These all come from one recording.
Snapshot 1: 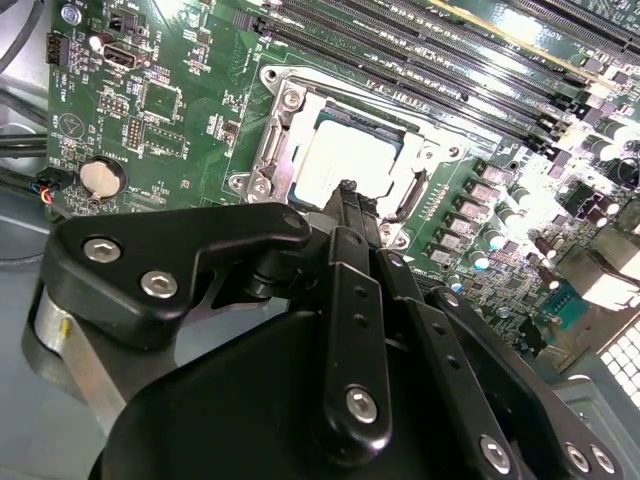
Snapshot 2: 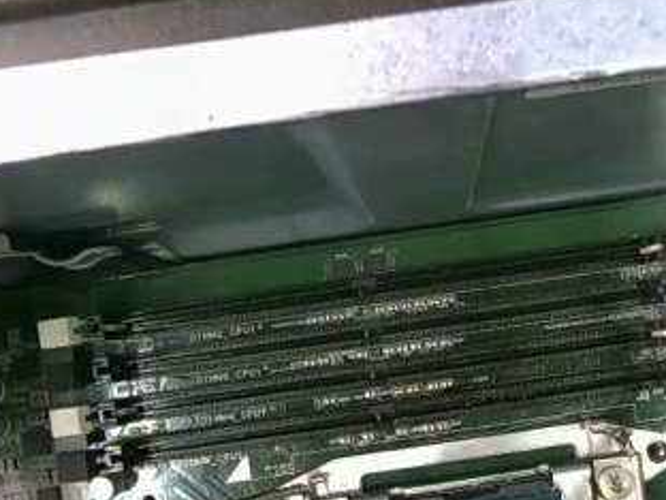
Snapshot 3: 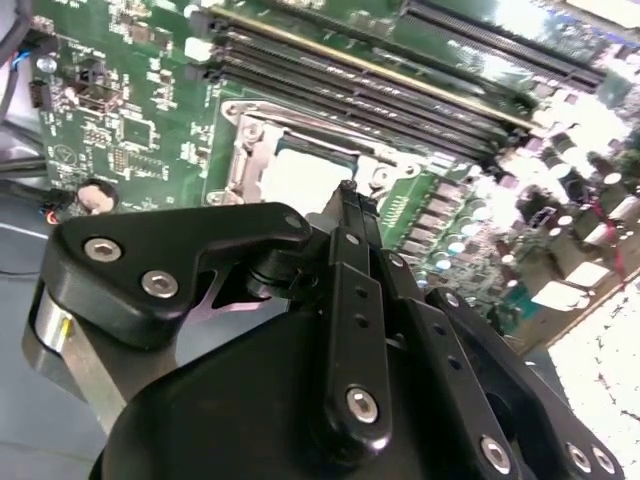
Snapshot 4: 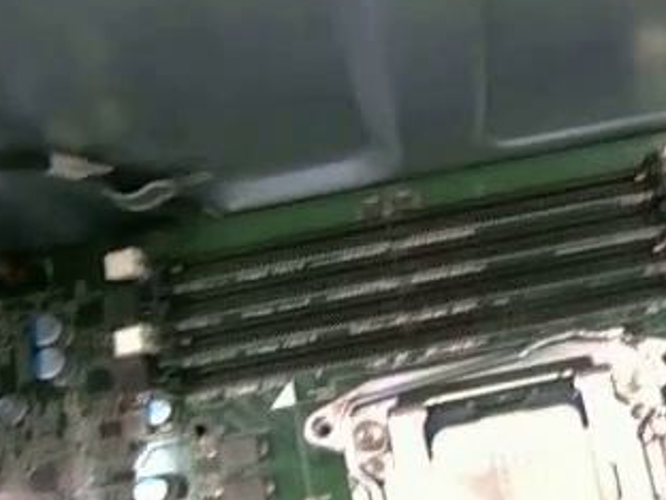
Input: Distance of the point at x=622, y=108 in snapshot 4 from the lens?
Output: about 21.8cm
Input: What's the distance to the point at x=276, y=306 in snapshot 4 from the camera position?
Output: about 23.4cm
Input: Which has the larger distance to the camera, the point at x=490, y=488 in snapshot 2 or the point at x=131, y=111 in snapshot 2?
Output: the point at x=490, y=488 in snapshot 2
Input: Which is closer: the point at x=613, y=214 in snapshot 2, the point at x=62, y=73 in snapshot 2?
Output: the point at x=62, y=73 in snapshot 2
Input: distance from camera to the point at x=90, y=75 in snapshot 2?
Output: about 6.5cm
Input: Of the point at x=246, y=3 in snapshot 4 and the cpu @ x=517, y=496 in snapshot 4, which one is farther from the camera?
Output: the cpu @ x=517, y=496 in snapshot 4
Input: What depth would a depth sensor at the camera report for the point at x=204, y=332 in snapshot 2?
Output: about 21.3cm
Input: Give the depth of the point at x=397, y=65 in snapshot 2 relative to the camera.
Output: about 6.3cm
